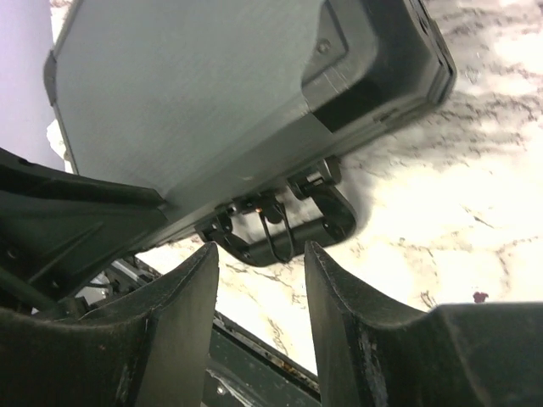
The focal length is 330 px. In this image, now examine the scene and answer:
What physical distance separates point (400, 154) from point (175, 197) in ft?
0.529

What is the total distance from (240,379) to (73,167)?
11.82 inches

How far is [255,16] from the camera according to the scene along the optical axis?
0.164 m

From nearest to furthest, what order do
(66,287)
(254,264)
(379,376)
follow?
1. (379,376)
2. (66,287)
3. (254,264)

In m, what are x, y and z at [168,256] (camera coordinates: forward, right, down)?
(0.439, -0.140, 0.067)

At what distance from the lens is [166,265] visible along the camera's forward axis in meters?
0.447

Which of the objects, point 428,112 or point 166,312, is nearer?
point 166,312

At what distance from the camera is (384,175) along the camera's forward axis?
241mm

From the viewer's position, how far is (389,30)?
130mm

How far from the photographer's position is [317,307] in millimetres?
103

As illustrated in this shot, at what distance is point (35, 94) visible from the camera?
0.564 metres

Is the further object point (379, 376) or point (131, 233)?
point (131, 233)

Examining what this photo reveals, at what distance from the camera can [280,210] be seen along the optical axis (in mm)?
276

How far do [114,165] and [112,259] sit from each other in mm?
107

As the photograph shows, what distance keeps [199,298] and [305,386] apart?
278 mm

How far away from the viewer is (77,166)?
326 mm

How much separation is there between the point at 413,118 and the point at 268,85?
0.305 ft

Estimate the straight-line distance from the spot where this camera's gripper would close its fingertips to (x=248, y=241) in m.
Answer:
0.193

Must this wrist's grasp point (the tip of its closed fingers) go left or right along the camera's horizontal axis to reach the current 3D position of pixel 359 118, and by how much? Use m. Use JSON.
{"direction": "right", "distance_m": 0.045}

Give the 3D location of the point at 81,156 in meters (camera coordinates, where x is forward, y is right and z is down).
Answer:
(0.315, -0.184, -0.047)

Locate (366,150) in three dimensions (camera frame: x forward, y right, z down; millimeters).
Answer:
(246, 69, -41)

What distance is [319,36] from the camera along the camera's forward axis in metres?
0.146

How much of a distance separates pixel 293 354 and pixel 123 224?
0.220 metres

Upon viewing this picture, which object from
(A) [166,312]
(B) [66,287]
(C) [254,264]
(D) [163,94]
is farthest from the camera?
(C) [254,264]

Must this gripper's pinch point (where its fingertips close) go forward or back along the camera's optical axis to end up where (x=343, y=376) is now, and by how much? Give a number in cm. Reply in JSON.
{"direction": "back", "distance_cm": 8.4}

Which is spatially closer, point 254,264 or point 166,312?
point 166,312

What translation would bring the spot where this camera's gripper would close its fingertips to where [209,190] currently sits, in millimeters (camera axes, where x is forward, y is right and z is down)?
(65, -36, -30)
